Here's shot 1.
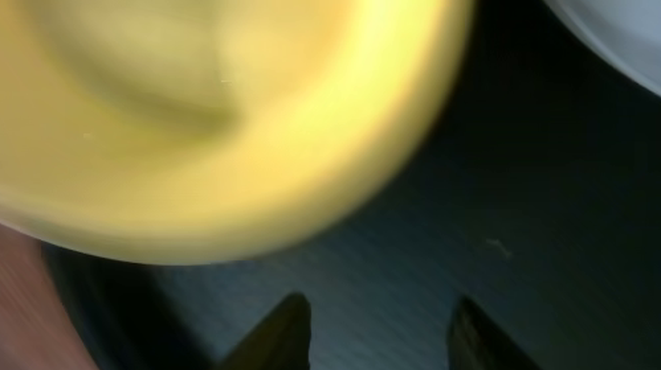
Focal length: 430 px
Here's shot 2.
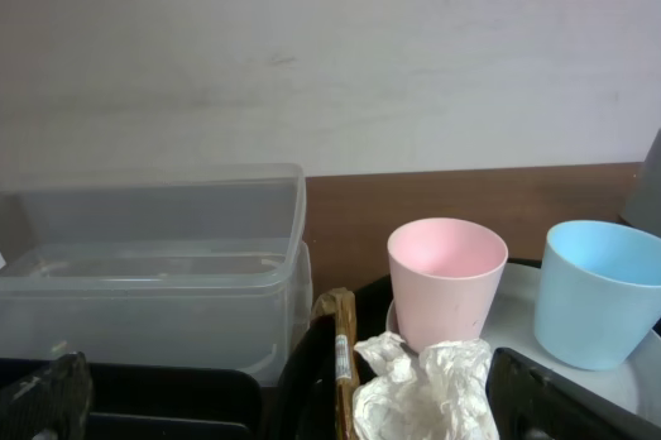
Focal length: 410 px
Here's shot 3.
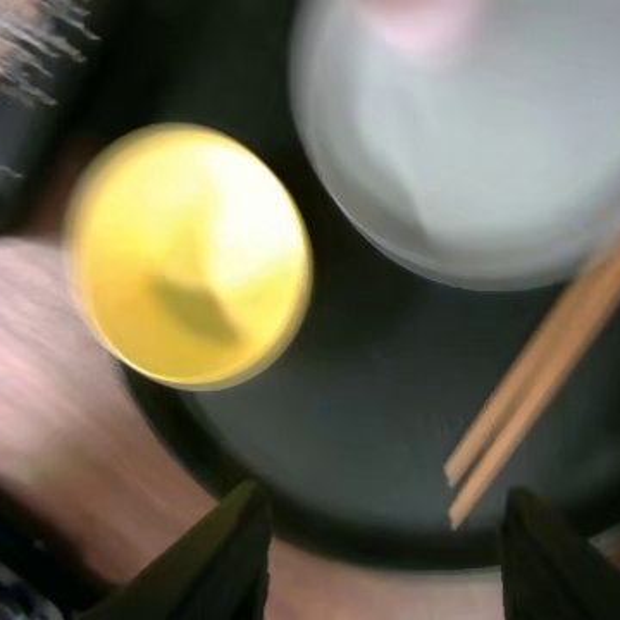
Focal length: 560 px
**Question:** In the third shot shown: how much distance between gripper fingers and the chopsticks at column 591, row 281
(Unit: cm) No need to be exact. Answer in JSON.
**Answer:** {"value_cm": 22}

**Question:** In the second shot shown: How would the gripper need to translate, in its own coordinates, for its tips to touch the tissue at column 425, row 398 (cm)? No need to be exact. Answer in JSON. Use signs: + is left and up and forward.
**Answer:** {"left_cm": -7, "up_cm": -11, "forward_cm": 9}

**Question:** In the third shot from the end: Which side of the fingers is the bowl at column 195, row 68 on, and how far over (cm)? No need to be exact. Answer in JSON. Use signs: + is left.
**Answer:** {"left_cm": 6}

